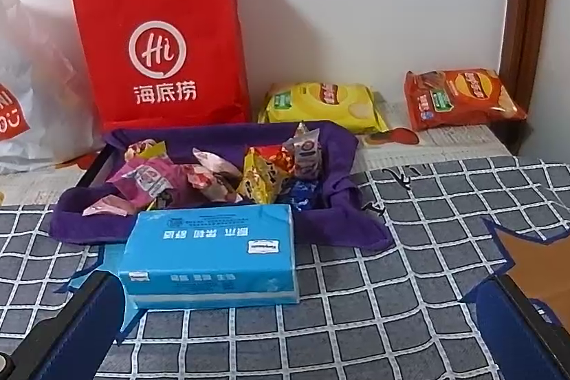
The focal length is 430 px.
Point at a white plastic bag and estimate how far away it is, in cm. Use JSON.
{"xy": [16, 98], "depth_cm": 51.8}
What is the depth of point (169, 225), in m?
0.38
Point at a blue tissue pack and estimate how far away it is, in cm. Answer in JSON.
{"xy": [222, 257], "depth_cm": 34.6}
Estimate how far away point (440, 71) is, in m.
0.69
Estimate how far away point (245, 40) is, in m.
0.66
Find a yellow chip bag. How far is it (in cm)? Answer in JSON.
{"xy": [344, 104], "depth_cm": 63.8}
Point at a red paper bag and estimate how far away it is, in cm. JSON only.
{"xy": [161, 39], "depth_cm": 54.5}
